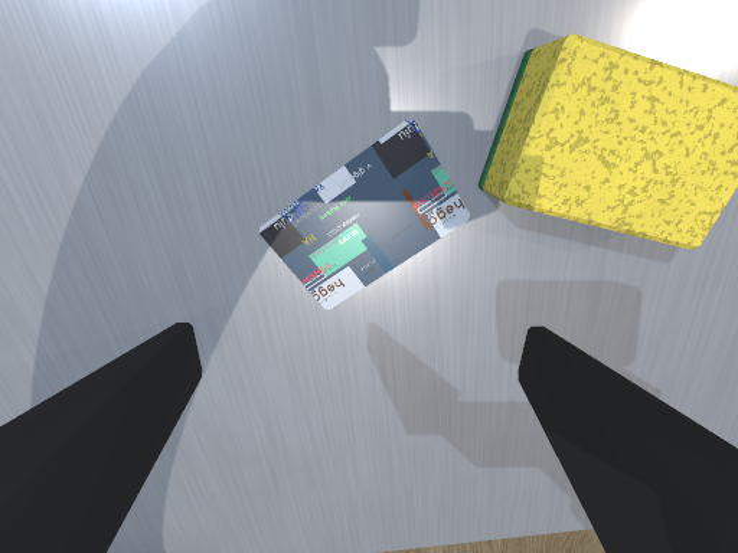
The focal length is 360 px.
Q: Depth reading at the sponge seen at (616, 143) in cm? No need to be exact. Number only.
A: 13
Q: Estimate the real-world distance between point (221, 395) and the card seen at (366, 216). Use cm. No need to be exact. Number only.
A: 13
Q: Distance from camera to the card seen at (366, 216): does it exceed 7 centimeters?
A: yes
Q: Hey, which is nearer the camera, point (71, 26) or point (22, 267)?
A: point (71, 26)
